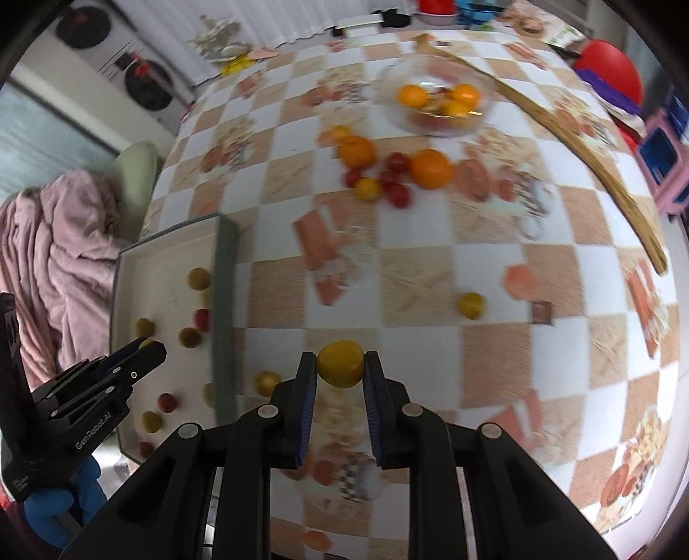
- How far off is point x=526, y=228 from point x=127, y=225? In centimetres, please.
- 88.5 cm
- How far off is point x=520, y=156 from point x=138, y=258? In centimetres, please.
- 50.2 cm
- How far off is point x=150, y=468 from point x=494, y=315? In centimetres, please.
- 22.2 cm
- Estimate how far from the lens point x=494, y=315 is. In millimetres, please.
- 183 mm
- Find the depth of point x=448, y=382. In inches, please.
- 7.2 in
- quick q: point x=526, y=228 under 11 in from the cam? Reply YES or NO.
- YES
